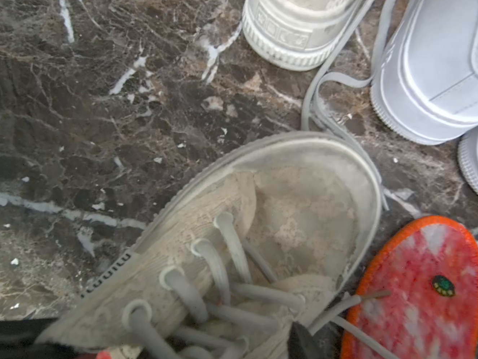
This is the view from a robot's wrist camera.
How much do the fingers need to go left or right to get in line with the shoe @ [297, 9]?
Right 42 millimetres.
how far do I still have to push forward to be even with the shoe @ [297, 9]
Around 124 millimetres.
